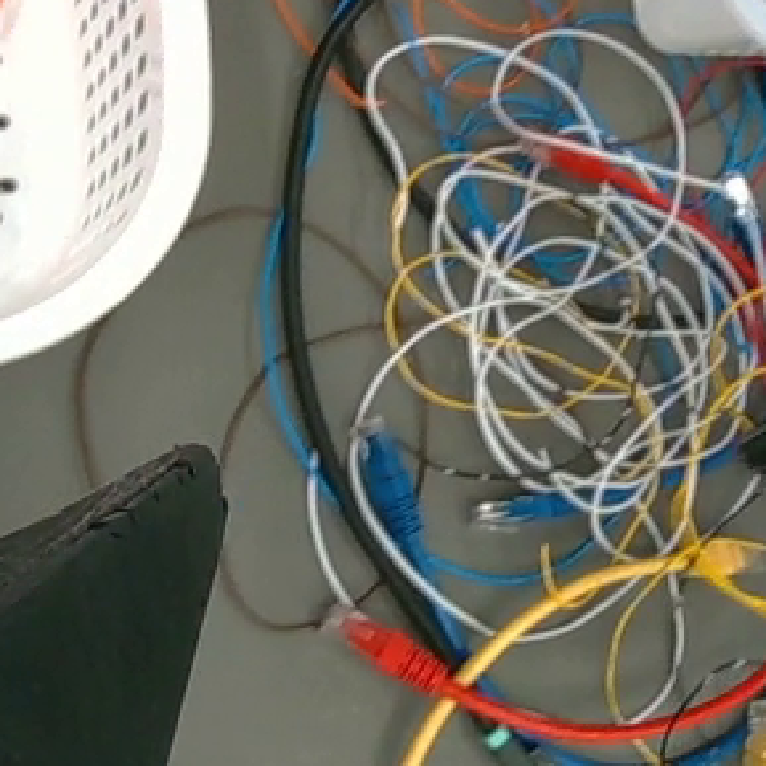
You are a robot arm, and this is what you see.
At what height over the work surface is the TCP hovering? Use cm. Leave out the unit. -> 21.9
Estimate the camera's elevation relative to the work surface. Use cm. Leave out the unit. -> 35.2
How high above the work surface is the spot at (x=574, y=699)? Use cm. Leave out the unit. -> 0.0
